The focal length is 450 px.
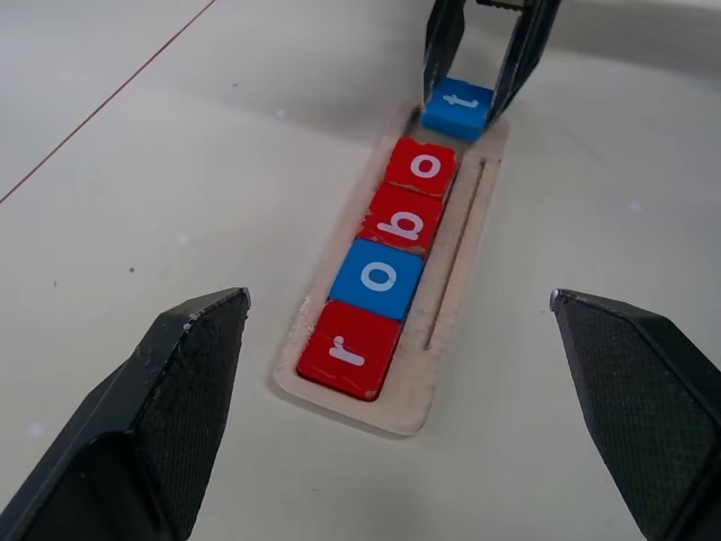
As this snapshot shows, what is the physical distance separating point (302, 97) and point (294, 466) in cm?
19.1

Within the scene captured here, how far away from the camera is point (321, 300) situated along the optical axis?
7.23 inches

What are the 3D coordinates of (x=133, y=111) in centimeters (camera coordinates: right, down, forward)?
(-12.8, -9.0, 24.7)

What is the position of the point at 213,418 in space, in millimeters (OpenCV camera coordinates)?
(-26, 26, 79)

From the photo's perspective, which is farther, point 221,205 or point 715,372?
point 221,205

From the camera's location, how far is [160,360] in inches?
2.60

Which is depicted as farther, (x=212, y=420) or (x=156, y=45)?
(x=156, y=45)

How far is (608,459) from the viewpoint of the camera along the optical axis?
80 millimetres

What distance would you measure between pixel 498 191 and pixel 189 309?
0.567ft

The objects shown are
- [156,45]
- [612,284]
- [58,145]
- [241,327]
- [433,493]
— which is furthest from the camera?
[156,45]

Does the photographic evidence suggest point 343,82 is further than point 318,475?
Yes

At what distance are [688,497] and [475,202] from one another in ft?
0.529

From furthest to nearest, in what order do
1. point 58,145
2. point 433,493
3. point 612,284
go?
point 58,145, point 612,284, point 433,493

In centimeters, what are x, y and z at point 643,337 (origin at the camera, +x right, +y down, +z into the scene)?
(4.6, 1.1, 7.1)

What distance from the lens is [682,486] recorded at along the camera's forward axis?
0.202 feet

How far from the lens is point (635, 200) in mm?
210

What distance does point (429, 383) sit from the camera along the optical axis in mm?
166

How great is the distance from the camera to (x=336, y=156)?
0.227 metres

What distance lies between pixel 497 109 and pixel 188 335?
0.635 feet

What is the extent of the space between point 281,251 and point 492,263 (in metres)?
0.093

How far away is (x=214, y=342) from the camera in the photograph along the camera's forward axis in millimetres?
81

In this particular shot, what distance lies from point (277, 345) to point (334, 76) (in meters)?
0.166

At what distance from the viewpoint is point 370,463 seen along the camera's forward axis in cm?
15.4
